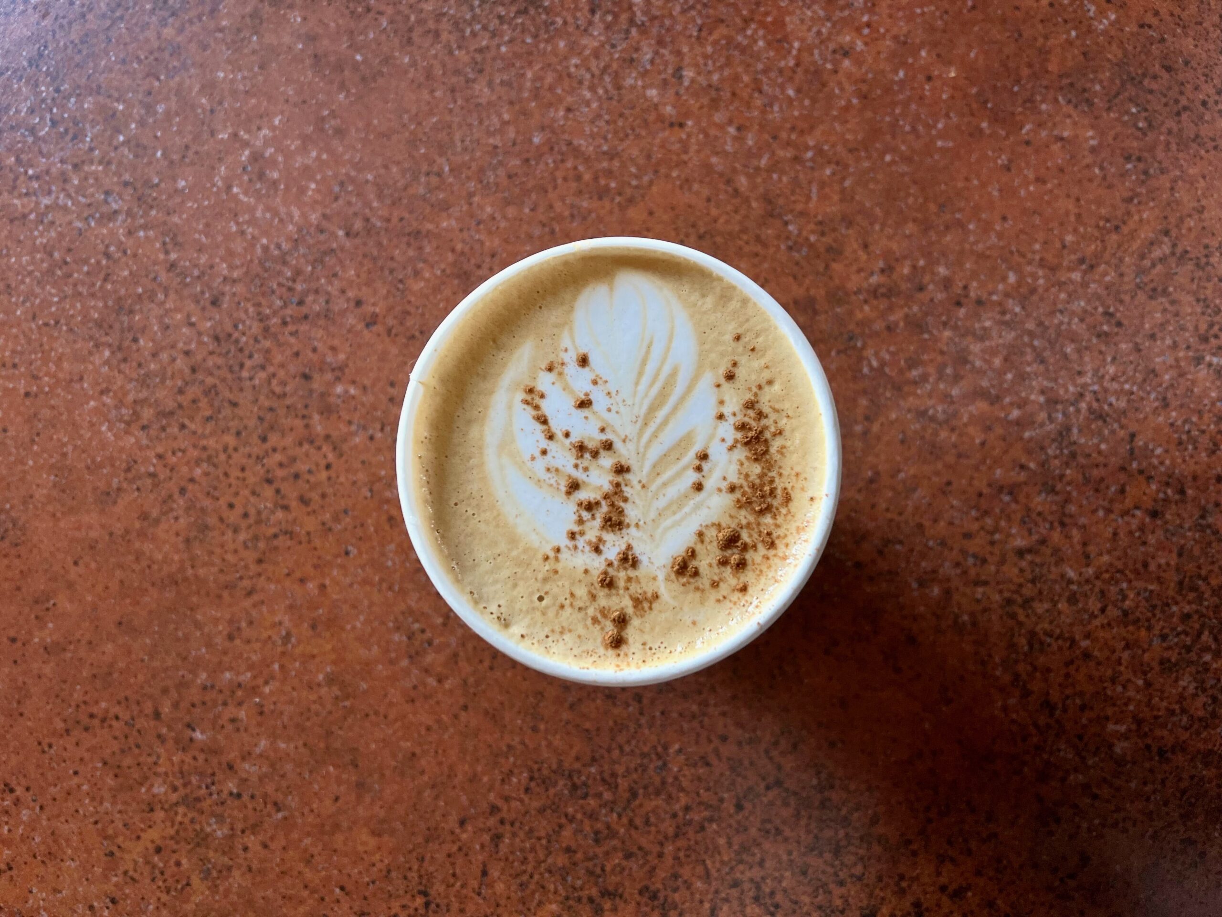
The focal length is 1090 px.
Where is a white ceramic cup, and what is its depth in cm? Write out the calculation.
Position in the image: (440, 566)
Edges: (407, 522), (836, 423)
Size in pixels = sqrt((836 - 407)**2 + (522 - 423)**2) = 440 px
Actual size ~ 9.0 cm
Depth = focal length * actual size / size in pixels = 1090 * 9.0 / 440 = 22.3 cm
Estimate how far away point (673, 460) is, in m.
0.227
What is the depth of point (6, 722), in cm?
28.5
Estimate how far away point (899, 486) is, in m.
0.273
